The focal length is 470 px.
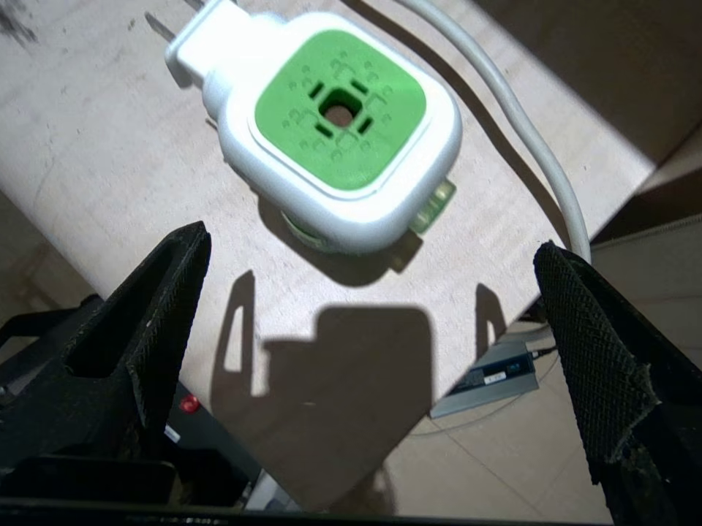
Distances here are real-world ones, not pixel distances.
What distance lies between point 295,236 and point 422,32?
11.1 centimetres

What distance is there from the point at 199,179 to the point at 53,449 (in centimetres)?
15.4

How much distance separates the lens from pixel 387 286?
0.653 ft

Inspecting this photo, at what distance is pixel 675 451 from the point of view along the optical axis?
7.1 centimetres

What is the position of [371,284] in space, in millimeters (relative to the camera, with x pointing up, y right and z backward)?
(-9, 8, -199)

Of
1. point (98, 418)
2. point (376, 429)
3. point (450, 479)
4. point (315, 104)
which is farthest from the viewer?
point (450, 479)

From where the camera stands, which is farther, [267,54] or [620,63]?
[620,63]

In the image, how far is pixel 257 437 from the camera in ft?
0.623

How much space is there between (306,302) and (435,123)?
0.101m

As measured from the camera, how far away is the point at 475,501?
2.937ft

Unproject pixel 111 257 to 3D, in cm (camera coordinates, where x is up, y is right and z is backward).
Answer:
(0.3, -10.4, -19.8)

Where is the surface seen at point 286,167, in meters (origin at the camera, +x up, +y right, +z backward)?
(0.024, -0.017, -0.118)

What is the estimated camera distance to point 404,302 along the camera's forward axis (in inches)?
7.81

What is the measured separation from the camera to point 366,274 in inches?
7.85

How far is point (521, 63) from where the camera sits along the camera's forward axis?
8.50 inches

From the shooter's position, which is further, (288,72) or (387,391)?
(387,391)

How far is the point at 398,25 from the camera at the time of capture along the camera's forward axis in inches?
8.47

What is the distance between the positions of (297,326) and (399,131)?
0.103 metres

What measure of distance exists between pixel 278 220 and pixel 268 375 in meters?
0.065

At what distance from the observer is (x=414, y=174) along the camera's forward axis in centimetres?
11.9

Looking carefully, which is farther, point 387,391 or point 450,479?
point 450,479

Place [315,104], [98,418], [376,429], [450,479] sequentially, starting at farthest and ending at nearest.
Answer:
[450,479] → [376,429] → [315,104] → [98,418]

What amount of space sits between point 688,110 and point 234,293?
0.220 m
